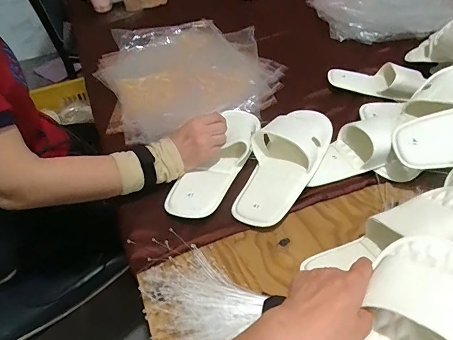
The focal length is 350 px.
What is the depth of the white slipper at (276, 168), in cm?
57.7
